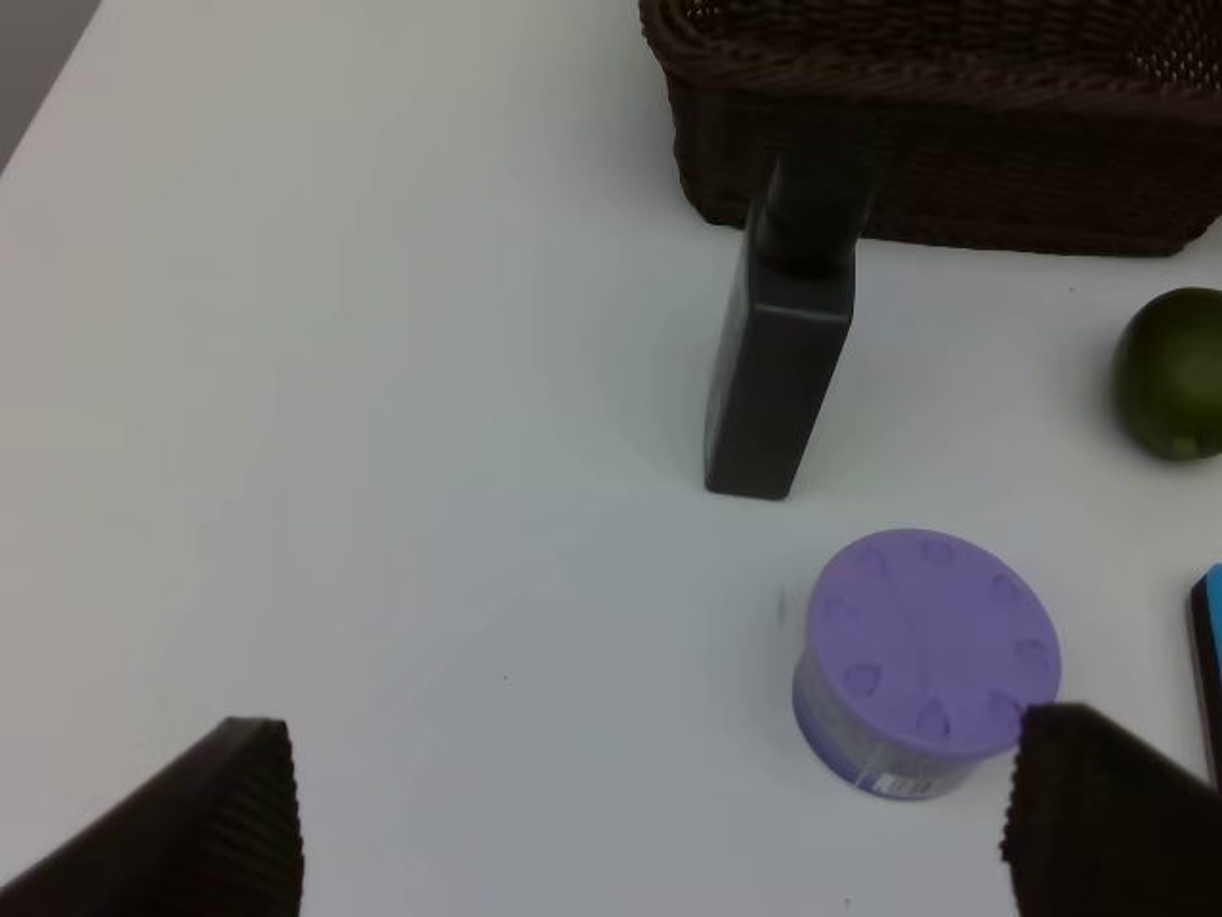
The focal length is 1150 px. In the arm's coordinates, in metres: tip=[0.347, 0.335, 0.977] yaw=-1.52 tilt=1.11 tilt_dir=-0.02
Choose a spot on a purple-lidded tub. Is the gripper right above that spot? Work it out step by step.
Purple-lidded tub: at (930, 660)
Where the gripper would land: below the image
Offset right in the image ≈ 0.114 m
Offset up in the image ≈ 0.121 m
Image right, in the arm's axes = (cos(yaw), sin(yaw)) = (cos(-1.52), sin(-1.52)) = (0.051, -0.999)
Image up, in the arm's axes = (-sin(yaw), cos(yaw)) = (0.999, 0.051)
Move = offset right × image right + offset up × image up = 0.114 × (0.051, -0.999) + 0.121 × (0.999, 0.051) = (0.127, -0.108) m
Goal = tip + move = (0.347, 0.335) + (0.127, -0.108) = (0.474, 0.227) m
Distance to move = √(0.127² + (-0.108)²) = 0.167 m
Lined up (within 0.02 m)? 0.167 ≥ 0.02, so no
